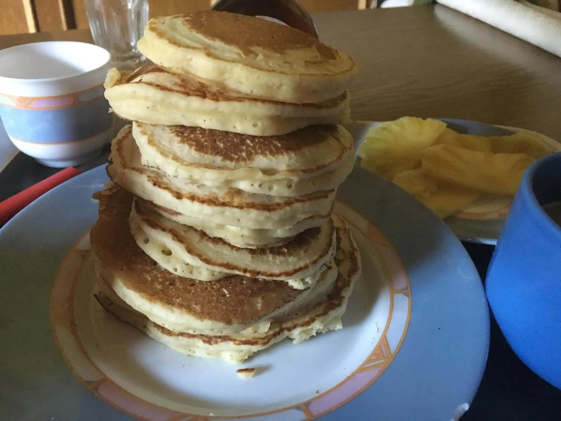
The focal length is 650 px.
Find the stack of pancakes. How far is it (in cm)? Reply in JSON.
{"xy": [228, 187], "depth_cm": 27.6}
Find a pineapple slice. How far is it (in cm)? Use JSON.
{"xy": [476, 168], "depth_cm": 39.7}
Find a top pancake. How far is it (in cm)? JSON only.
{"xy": [247, 55], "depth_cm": 27.3}
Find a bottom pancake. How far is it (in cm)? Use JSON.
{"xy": [257, 335], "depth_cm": 30.2}
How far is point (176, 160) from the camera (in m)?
0.275
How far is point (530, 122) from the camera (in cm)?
52.0
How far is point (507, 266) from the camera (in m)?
0.304
